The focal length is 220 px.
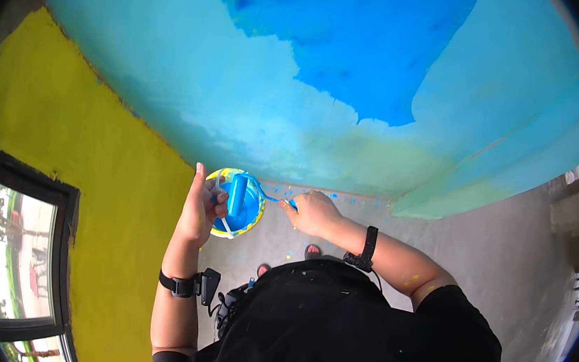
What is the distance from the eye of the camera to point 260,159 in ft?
4.016

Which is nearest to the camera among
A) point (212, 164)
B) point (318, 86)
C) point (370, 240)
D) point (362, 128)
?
point (370, 240)

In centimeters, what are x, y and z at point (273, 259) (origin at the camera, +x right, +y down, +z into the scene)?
(-11.7, 57.7, 150.9)

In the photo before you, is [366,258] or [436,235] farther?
[436,235]

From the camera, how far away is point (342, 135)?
0.837 metres

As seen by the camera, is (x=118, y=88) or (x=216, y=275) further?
(x=118, y=88)

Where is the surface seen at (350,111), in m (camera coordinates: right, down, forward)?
(0.204, -0.229, 0.670)

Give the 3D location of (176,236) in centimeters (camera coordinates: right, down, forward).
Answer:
(-18.2, 9.1, 30.7)

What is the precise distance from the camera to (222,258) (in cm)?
150.1

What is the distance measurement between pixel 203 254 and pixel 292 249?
2.229ft

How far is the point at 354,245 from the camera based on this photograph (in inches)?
14.96

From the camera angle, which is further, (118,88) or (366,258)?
(118,88)

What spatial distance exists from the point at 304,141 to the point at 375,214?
1.032 metres

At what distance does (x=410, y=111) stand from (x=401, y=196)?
3.200 feet

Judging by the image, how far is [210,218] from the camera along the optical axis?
38.7 cm

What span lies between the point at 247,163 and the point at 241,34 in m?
0.947

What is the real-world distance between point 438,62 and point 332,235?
489 millimetres

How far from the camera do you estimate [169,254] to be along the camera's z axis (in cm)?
29.9

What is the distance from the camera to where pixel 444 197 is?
1184 mm

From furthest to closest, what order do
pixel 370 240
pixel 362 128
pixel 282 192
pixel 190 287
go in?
1. pixel 282 192
2. pixel 362 128
3. pixel 370 240
4. pixel 190 287

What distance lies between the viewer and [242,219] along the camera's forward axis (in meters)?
0.576

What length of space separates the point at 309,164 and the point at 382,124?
560 mm

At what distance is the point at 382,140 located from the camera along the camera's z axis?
0.821 meters
